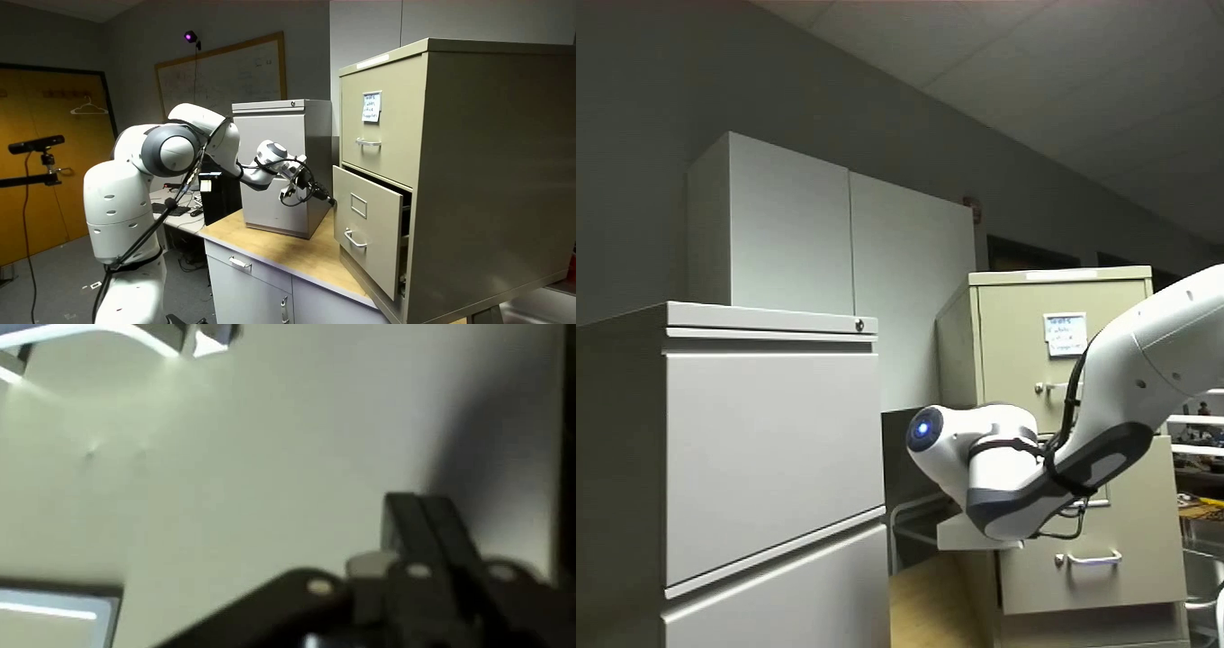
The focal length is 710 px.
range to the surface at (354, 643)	12.2 cm
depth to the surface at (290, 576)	12.1 cm
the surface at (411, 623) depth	10.4 cm
